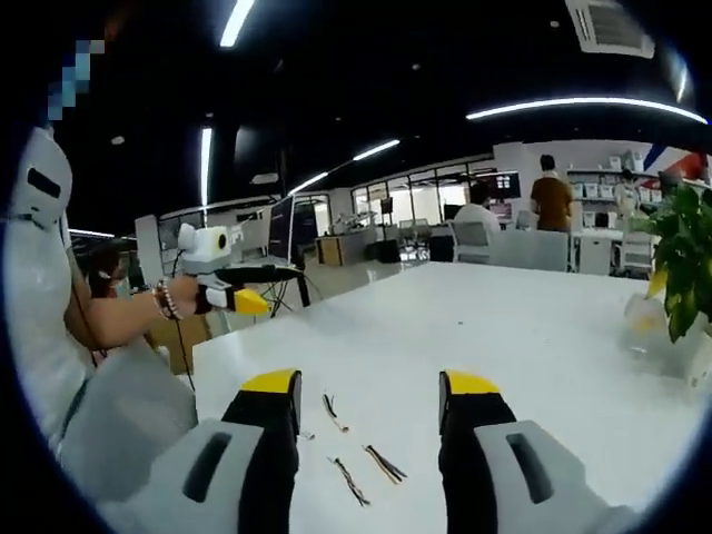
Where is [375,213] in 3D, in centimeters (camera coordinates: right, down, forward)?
(25.4, -140.8, 558.3)

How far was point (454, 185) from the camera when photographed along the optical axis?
17.825ft

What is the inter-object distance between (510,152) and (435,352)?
19.195 ft

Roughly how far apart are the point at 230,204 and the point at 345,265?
3.487m

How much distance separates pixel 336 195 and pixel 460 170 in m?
3.212

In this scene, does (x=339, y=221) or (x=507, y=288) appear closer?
(x=507, y=288)

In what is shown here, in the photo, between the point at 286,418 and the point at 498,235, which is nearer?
the point at 286,418

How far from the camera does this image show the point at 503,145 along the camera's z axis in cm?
434.3

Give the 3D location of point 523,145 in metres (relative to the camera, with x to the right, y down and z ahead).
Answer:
(3.656, -2.911, 3.938)

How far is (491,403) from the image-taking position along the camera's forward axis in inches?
2.57

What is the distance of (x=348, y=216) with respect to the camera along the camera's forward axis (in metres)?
5.565

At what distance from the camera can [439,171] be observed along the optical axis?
17.845 ft

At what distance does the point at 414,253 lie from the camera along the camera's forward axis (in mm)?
5263

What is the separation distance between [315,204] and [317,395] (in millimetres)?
5615

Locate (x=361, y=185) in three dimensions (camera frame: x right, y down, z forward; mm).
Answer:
(-101, -2193, 5730)

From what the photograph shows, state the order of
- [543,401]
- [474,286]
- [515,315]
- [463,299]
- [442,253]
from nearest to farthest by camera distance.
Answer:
[543,401]
[515,315]
[463,299]
[474,286]
[442,253]

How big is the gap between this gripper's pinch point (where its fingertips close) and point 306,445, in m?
0.232

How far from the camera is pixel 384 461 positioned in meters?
0.213

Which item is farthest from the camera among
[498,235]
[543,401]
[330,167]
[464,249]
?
[330,167]

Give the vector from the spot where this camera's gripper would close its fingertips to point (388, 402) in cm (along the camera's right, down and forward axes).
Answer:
(2.5, 14.7, 19.4)

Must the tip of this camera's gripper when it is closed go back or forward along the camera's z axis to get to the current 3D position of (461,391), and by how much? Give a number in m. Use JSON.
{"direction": "back", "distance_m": 0.051}

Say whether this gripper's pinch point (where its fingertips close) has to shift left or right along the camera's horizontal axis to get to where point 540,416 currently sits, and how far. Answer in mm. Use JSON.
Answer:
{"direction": "right", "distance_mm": 228}

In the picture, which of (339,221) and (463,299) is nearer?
(463,299)

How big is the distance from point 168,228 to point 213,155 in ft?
9.669

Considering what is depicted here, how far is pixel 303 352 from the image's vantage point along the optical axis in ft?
1.660

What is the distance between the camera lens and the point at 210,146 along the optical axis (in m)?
2.682

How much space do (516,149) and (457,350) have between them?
19.081ft
